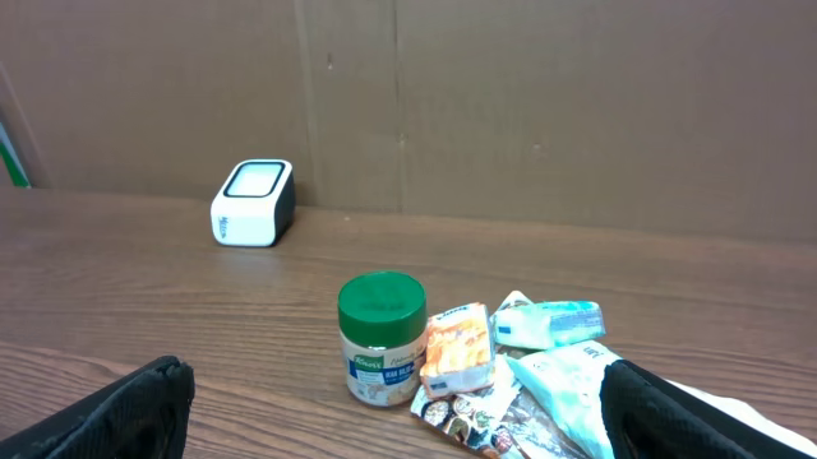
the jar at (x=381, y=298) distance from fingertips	207mm.
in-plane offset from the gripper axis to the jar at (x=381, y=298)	18mm to the left, then 101mm down.
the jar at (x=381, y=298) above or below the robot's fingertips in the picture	Above.
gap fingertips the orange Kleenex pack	201mm.
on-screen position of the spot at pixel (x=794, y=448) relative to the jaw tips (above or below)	Below.
